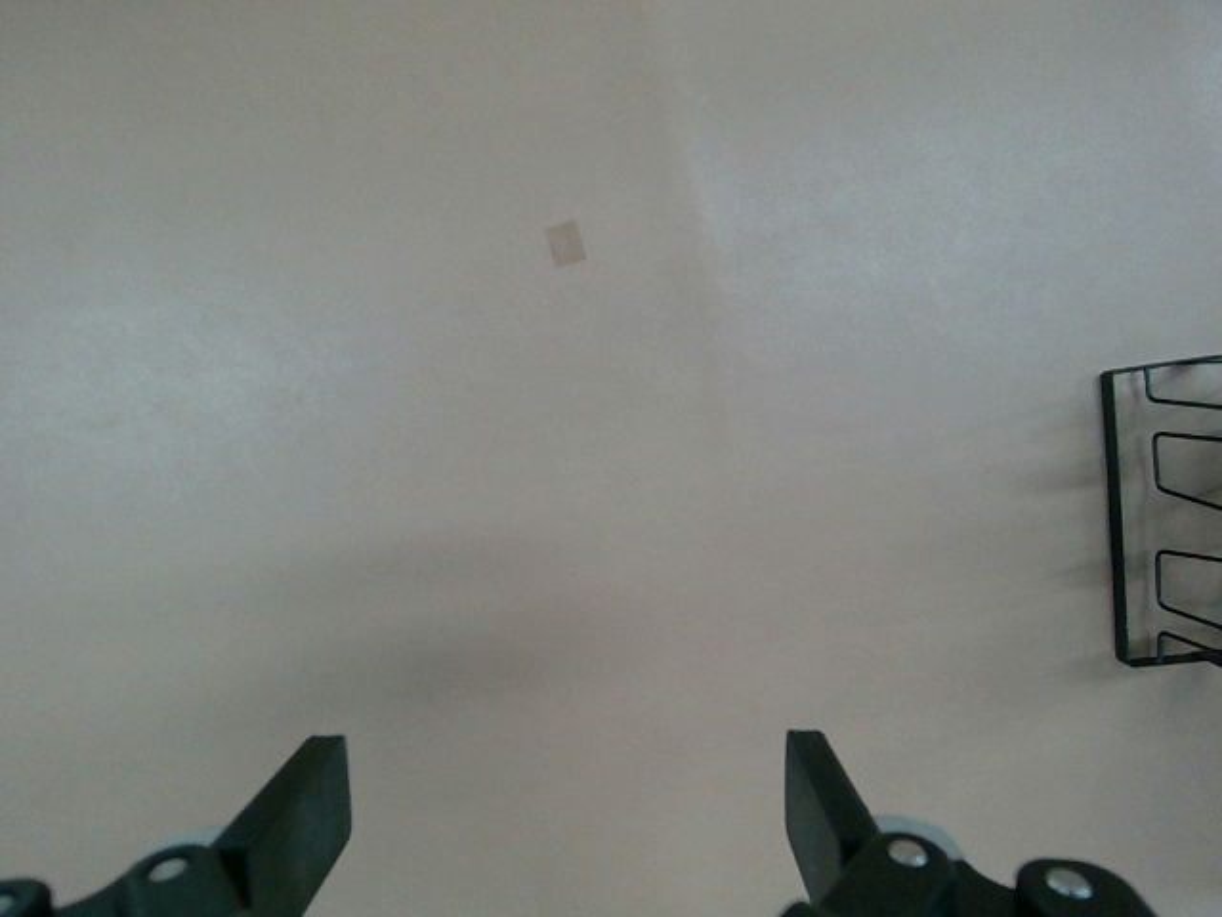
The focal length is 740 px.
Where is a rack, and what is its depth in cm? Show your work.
Pixel: (1159, 405)
Opposite edges: (1160, 363), (1160, 665)
Size in pixels = 665 − 363 = 302 px
Real size ≈ 22.9 cm
Depth = focal length × real size / size in pixels = 740 × 22.9 / 302 = 56.1 cm
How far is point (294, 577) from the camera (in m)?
0.580
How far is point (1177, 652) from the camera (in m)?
0.560
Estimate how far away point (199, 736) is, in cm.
59.8
